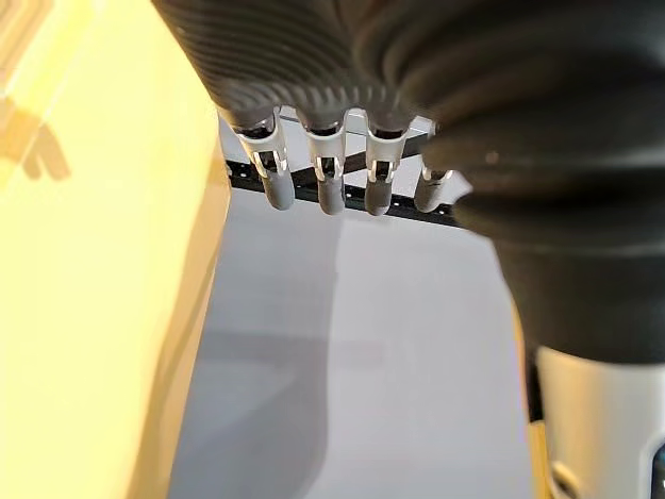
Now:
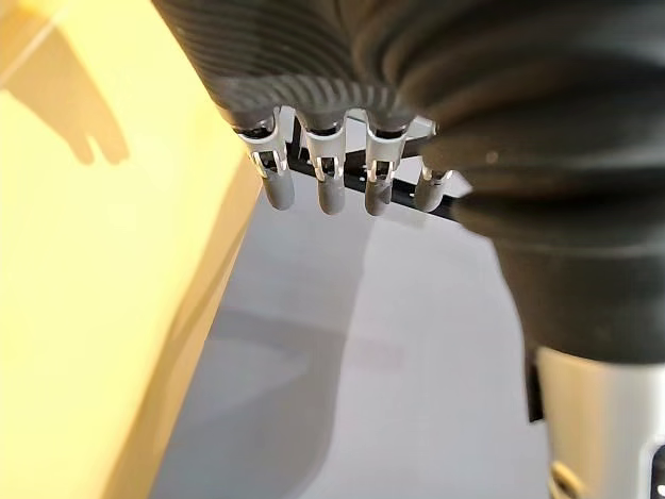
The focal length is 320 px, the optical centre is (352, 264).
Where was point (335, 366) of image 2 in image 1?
[323, 370]
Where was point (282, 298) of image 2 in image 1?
[263, 313]
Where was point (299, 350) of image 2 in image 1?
[286, 361]
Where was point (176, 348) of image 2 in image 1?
[165, 384]
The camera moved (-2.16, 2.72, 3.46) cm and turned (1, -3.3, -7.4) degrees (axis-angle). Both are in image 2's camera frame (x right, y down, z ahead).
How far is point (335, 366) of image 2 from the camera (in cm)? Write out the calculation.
Match in image 1: (323, 370)
Lens distortion: small
Corrected for the turn = (323, 370) rotated by (-1, 3.3, 7.4) degrees = (328, 372)
Shift in x = 328 − 335 = -7 px, too small to triangulate
Depth by eye ≈ 72.6 cm
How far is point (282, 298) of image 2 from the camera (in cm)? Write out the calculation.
Match in image 1: (263, 313)
Lens distortion: small
Corrected for the turn = (263, 313) rotated by (-1, 3.3, 7.4) degrees = (276, 307)
Shift in y = 307 − 298 = 9 px, too small to triangulate
Depth by eye ≈ 74.9 cm
